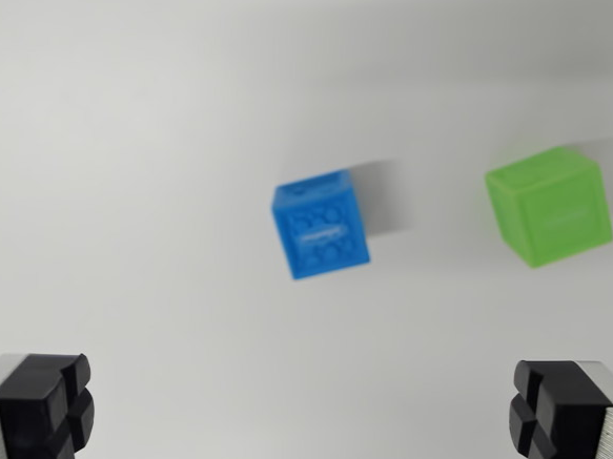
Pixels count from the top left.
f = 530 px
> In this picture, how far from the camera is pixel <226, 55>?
35.7 cm
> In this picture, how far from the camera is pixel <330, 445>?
45.9 cm
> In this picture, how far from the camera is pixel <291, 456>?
46.4 cm
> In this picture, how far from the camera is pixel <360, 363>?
43.2 cm
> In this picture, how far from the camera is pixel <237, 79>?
36.2 cm
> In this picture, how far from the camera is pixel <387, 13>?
34.6 cm
